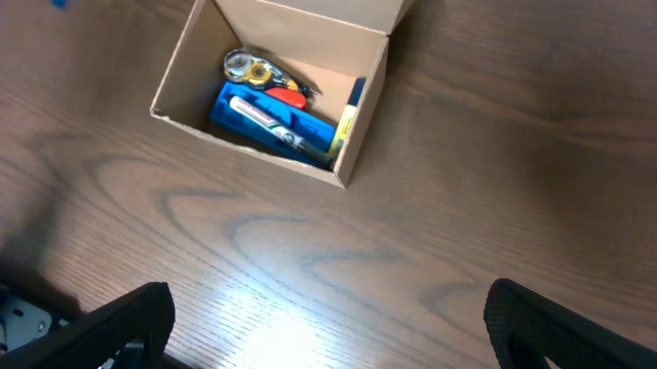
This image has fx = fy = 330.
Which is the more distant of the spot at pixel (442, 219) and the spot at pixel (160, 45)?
Looks like the spot at pixel (160, 45).
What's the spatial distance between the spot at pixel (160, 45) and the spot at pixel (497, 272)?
About 49.3 cm, straight-line.
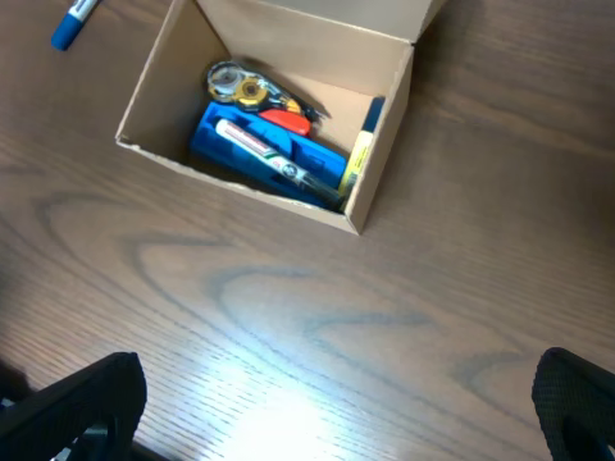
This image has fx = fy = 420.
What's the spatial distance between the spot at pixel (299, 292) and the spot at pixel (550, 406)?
About 30.3 cm, straight-line.
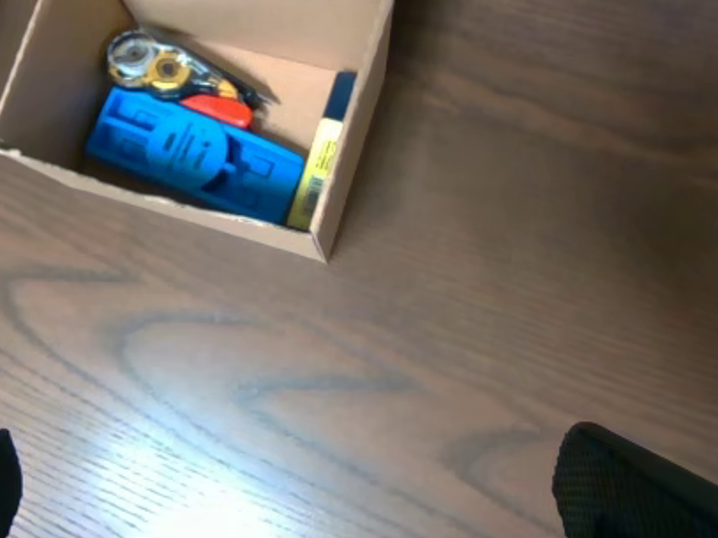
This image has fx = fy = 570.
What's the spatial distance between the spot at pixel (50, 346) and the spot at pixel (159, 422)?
About 9.4 cm, straight-line.
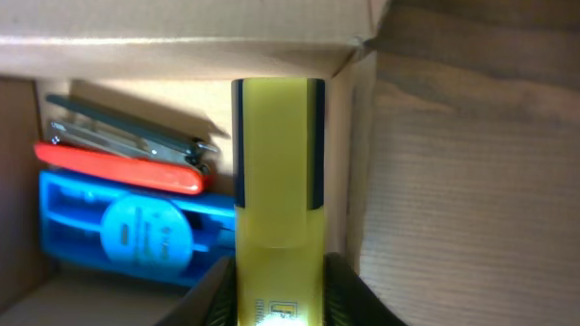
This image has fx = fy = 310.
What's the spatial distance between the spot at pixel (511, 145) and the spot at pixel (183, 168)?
About 18.4 cm, straight-line.
